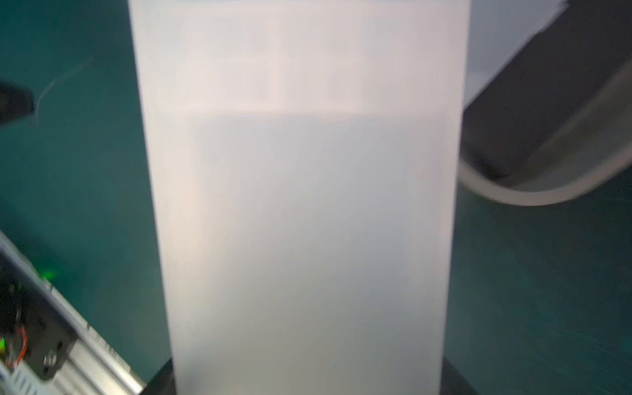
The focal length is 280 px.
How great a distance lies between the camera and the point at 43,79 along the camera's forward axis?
32.7cm

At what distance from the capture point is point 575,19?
0.236 meters

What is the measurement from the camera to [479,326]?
0.849 feet

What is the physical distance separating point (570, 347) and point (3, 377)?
0.620 m

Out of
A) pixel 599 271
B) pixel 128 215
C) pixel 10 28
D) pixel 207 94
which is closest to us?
pixel 207 94

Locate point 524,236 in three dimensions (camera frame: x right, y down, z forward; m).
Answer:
(0.177, 0.032, 0.258)

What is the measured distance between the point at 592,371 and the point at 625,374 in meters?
0.022

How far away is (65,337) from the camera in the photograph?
0.303 m

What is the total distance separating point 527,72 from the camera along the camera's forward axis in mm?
238

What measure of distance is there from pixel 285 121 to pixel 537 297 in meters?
0.289

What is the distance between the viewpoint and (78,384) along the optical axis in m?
0.306

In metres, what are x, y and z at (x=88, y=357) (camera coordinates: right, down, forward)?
(-0.269, 0.176, 0.306)

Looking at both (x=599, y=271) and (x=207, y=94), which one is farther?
(x=599, y=271)

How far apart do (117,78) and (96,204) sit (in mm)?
137

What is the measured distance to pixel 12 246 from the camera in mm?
324

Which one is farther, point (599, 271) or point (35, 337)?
point (35, 337)

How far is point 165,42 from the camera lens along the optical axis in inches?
2.35

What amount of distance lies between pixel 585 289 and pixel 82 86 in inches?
21.28

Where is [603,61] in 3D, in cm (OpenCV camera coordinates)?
(21.1, -9.3, 23.1)

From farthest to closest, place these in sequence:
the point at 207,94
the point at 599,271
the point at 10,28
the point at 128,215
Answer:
1. the point at 10,28
2. the point at 128,215
3. the point at 599,271
4. the point at 207,94

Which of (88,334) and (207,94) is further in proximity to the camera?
(88,334)

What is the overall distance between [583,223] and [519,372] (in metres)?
0.129

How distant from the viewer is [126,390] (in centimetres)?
29.8
